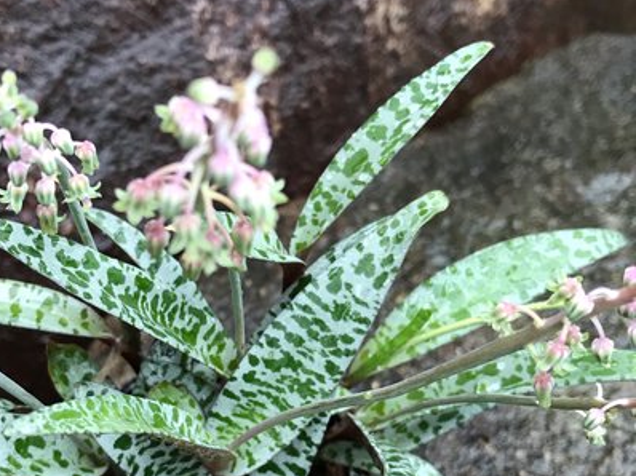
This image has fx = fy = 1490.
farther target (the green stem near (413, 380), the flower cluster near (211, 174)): green stem
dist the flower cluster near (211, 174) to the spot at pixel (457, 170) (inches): 12.3
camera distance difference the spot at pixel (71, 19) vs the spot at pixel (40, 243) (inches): 3.0
